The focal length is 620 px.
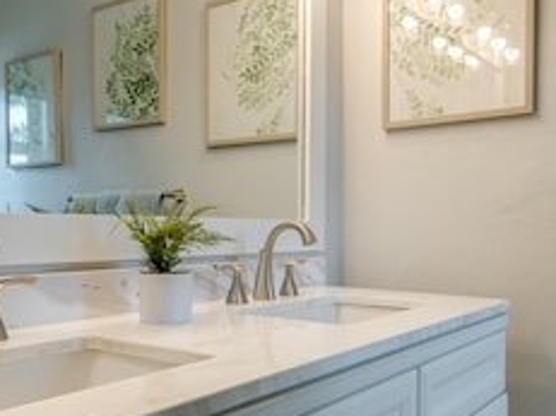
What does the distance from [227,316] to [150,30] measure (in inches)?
24.0

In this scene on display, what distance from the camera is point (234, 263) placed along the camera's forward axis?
146 cm

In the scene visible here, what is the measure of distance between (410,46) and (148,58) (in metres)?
0.75

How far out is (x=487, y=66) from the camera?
1.55 meters

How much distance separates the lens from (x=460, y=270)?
1.59 metres

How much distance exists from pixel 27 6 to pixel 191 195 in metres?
0.50

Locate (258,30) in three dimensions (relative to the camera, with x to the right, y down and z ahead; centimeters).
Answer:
(-5, -45, 159)

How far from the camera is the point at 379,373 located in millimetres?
887

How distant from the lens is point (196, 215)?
4.25 feet

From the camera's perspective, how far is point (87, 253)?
3.75 feet

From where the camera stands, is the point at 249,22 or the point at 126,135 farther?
the point at 249,22

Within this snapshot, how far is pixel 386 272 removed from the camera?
1.74 metres

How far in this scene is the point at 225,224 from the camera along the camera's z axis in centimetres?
145

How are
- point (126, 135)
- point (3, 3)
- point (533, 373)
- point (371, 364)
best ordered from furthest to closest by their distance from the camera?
point (533, 373)
point (126, 135)
point (3, 3)
point (371, 364)

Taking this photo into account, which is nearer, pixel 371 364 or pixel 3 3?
pixel 371 364

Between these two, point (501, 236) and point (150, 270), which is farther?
point (501, 236)

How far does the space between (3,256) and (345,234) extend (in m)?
1.05

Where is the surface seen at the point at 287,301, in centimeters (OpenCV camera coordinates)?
(2, 22, 142)

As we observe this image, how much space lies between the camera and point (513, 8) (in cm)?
151

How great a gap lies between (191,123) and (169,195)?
18 cm

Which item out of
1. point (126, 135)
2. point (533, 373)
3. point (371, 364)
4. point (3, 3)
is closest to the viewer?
point (371, 364)

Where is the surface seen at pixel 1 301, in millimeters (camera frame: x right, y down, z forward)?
(-441, 153, 995)

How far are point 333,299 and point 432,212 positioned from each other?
15.4 inches
